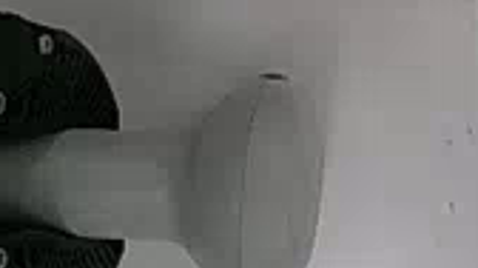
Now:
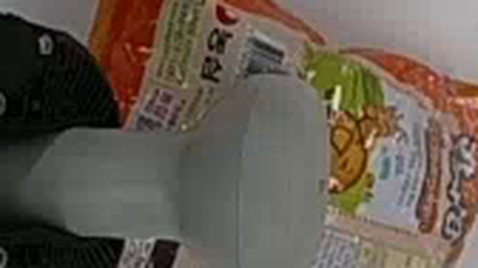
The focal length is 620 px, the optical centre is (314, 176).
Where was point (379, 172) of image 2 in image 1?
out of view
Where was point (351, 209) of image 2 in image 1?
out of view
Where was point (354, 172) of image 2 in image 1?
out of view
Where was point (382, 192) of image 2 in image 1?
out of view
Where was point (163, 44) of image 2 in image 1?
out of view
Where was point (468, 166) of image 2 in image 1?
out of view
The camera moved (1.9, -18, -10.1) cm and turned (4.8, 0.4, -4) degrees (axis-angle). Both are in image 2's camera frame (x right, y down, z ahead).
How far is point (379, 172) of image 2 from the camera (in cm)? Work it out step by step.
In image 1: out of view, so can't triangulate
Estimated depth ≈ 28.4 cm
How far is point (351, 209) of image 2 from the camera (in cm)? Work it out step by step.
In image 1: out of view, so can't triangulate
Estimated depth ≈ 28.0 cm
